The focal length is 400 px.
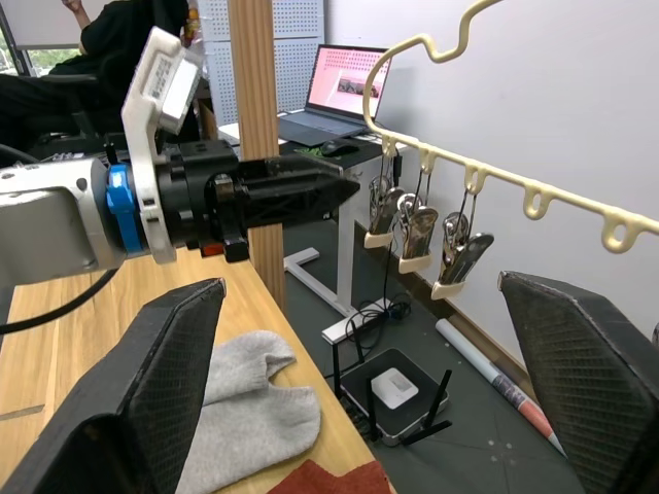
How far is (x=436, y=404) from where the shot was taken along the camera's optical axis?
3.141 feet

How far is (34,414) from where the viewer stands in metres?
0.371

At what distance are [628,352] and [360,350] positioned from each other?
1166 millimetres

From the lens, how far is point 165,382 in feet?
0.225

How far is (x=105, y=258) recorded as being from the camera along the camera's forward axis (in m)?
0.199

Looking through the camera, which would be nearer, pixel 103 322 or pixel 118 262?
pixel 118 262

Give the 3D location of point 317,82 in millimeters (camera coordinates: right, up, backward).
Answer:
(-39, 551, -1367)

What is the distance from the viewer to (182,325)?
0.255 feet

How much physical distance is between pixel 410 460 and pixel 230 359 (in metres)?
0.738

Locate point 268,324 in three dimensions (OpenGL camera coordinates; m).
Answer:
(-0.071, -0.094, -0.468)

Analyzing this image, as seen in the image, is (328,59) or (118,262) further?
(328,59)

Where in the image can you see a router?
(397, 391)

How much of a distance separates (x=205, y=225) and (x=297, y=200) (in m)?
0.053

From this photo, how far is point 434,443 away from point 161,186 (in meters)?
1.008

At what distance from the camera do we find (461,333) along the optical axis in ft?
4.140

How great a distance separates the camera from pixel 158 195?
199mm

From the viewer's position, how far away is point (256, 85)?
47.7 cm

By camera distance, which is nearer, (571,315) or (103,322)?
(571,315)
